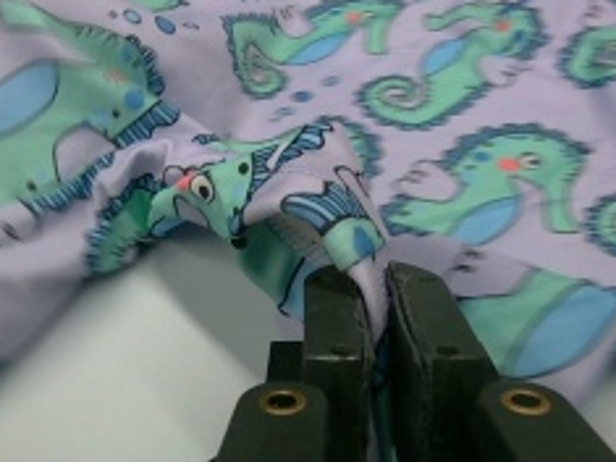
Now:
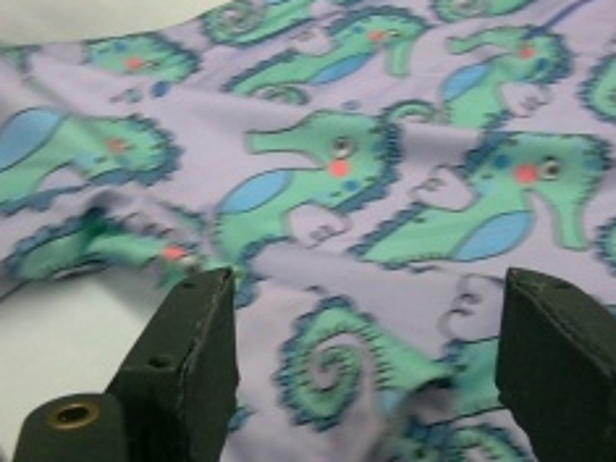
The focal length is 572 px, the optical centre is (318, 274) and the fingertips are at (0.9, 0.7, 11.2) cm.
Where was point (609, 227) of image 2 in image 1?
[597, 208]
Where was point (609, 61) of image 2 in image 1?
[583, 33]
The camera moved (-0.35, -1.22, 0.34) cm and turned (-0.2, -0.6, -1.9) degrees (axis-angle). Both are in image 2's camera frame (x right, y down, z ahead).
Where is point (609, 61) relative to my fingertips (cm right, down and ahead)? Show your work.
Same point in image 1: (583, 33)
Lens distortion: small
With the camera's turn undone = (583, 33) rotated by (0.2, 0.6, 1.9) degrees = (599, 39)
Shift in y = 39 - 61 = -22 px
Pixels from centre = 39 - 274 = -235 px
Depth = (focal length * move down - pixels from centre * move ahead) / shift = (572 * (-1.22) - (-235) * 0.34) / (-22) = (-697.84 - (-79.9)) / (-22) = -617.94 / (-22) = 28.1 cm
Right of the camera ≈ 14.4 cm
Down from the camera ≈ -10.6 cm
From the fingertips = (right, down, depth) - fingertips = (14.4, -10.6, 28.1) - (0.9, 0.7, 11.2) = (13.5, -11.3, 16.9) cm
Between the fingers? no
